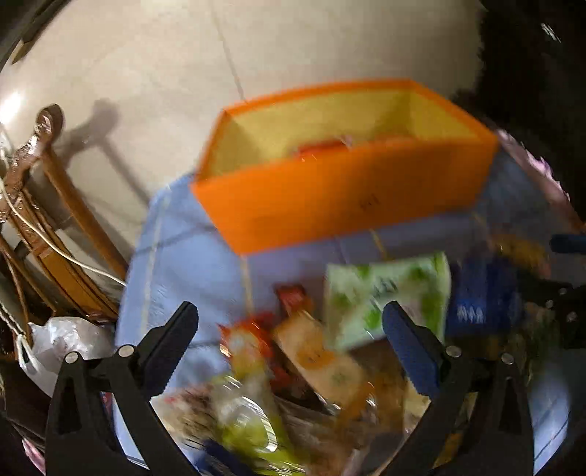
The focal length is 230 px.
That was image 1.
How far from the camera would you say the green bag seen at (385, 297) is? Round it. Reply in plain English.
The picture puts the green bag seen at (385, 297) at a depth of 6 inches.
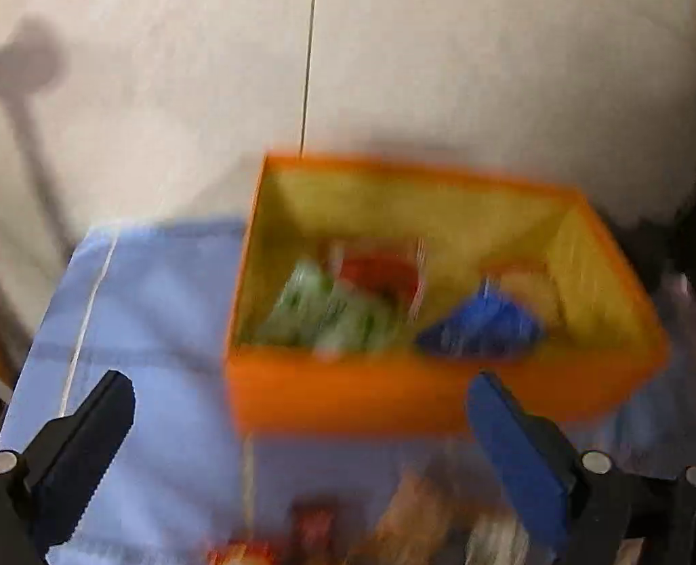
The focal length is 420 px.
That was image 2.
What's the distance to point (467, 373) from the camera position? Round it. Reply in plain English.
From where the picture was taken, point (467, 373) is about 9 inches away.
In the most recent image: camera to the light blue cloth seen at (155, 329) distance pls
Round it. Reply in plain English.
The camera depth at the light blue cloth seen at (155, 329) is 13 inches.
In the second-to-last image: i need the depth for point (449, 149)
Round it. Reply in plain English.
The camera is separated from point (449, 149) by 6 inches.
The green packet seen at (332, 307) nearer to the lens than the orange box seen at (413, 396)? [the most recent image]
No.
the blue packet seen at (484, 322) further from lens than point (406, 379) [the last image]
Yes.
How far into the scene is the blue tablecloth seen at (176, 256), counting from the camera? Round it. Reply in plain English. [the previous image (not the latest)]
Looking through the camera, the blue tablecloth seen at (176, 256) is about 12 inches away.
